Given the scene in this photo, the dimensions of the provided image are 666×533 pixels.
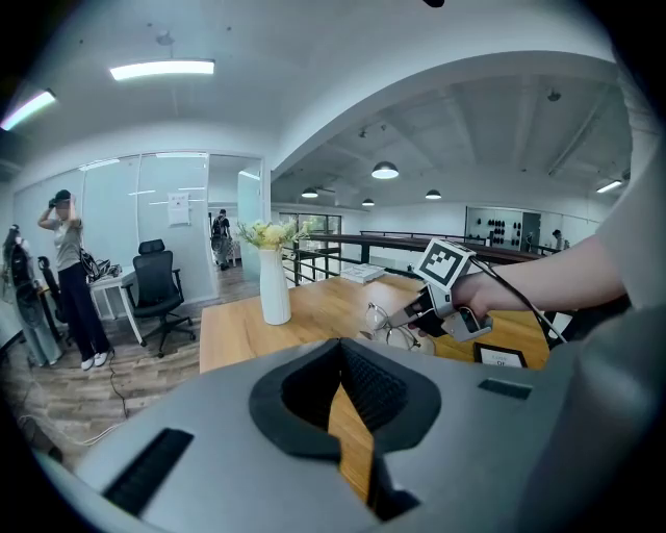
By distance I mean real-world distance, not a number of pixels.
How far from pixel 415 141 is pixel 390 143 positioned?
721 mm

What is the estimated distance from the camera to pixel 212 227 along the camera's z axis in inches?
141.11

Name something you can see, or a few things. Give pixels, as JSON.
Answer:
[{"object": "office chair", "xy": [159, 295]}, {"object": "glasses", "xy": [383, 315]}, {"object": "standing person", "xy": [68, 274]}]

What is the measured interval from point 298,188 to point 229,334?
602.8 centimetres

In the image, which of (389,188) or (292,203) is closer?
(292,203)

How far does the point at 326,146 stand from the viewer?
3763 mm

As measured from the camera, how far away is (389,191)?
647.3cm

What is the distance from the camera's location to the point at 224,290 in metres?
2.647

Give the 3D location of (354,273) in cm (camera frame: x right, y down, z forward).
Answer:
(11.5, 5.0, 91.9)

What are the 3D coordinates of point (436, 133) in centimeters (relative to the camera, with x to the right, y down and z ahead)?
(267.4, -345.6, 297.1)

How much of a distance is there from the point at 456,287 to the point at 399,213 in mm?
7592

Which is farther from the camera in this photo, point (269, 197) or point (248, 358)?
point (269, 197)

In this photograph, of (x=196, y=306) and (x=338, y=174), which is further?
(x=338, y=174)

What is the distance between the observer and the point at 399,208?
6.776 m

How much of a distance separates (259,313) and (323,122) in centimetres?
191.3

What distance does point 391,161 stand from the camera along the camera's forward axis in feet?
15.409

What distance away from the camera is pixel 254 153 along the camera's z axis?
220.5 cm

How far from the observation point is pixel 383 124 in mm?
2849
